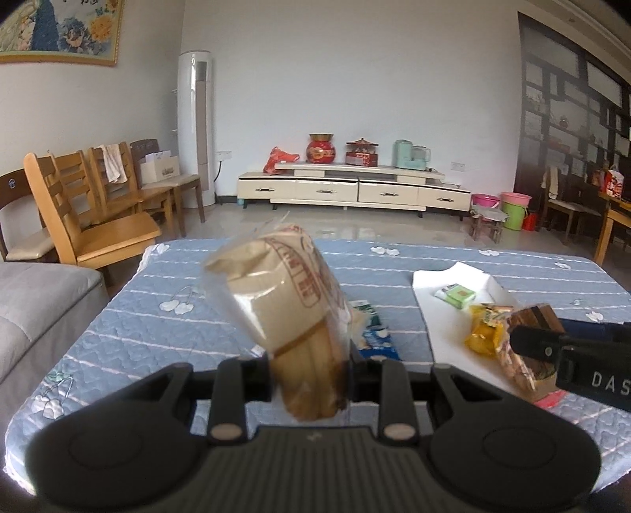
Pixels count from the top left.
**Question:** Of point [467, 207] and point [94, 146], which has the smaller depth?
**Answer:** point [94, 146]

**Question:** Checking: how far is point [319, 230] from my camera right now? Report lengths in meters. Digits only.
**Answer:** 2.19

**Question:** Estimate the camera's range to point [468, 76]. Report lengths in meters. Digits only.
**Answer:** 2.01

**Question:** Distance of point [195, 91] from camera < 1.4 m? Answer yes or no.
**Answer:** no

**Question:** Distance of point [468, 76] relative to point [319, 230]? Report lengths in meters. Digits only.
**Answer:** 2.09

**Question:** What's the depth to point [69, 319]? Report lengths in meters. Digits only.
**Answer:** 0.54

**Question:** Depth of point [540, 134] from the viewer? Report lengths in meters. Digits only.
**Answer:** 2.18

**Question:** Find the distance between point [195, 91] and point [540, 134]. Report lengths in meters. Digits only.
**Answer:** 3.47

